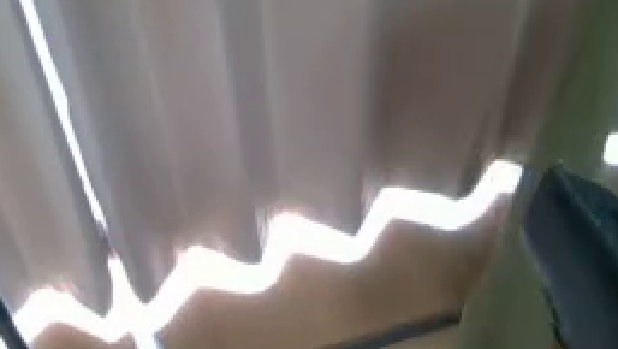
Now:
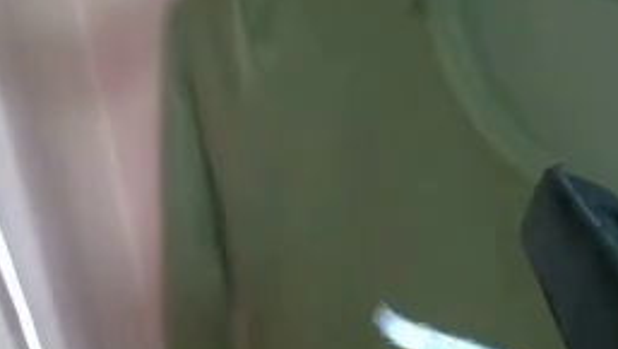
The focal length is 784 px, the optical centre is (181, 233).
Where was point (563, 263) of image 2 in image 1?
on the gripper
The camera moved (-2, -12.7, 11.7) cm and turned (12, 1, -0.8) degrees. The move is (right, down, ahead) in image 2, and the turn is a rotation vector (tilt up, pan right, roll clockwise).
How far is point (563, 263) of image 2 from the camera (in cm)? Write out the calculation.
Match in image 1: it moves with the camera, so can't triangulate
Estimated depth ≈ 14.5 cm
